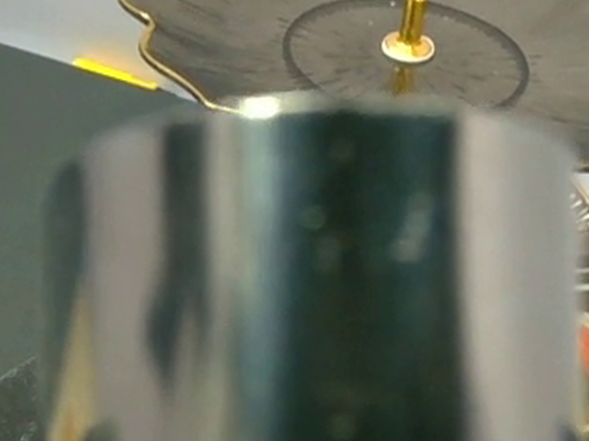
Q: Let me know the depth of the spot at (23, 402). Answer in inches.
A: 3.6
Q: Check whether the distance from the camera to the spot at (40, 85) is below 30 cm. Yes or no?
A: no
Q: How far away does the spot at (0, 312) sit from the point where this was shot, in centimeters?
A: 40.8
